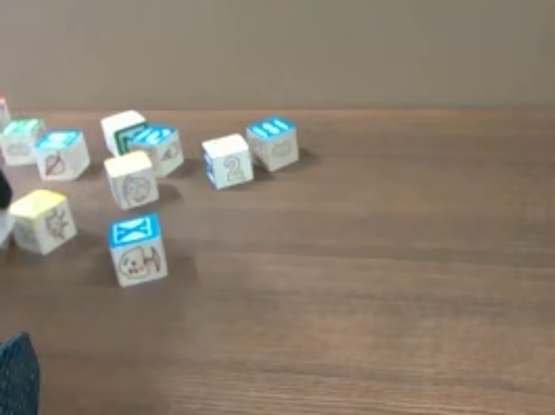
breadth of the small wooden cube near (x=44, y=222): 39 millimeters
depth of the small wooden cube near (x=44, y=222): 451 millimeters
